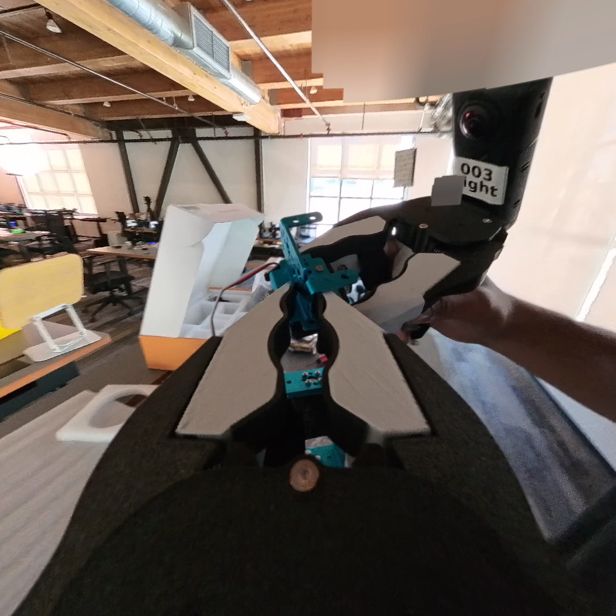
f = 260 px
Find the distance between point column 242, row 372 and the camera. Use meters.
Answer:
0.079 m
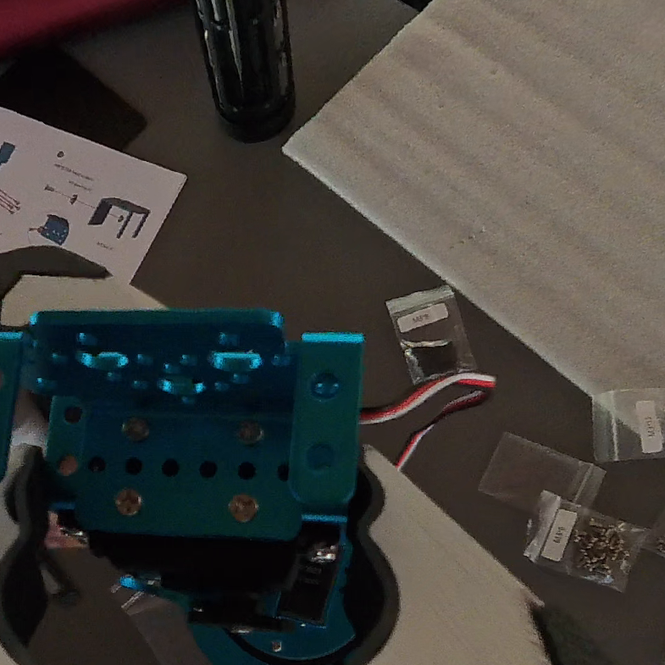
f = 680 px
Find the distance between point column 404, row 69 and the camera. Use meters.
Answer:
0.550 m
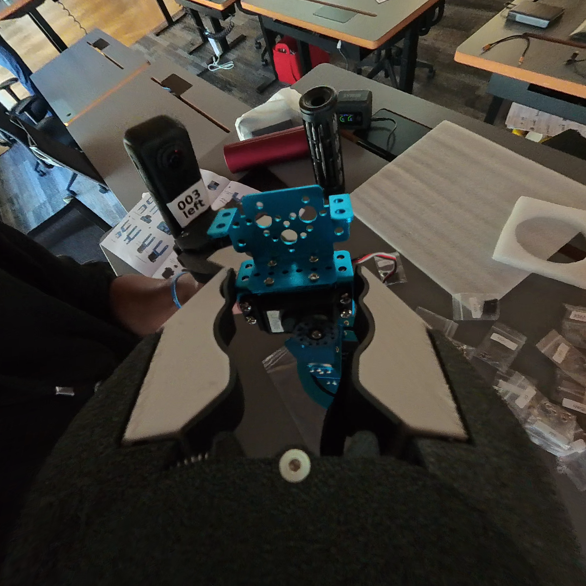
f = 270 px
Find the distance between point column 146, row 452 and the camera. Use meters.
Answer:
0.058 m
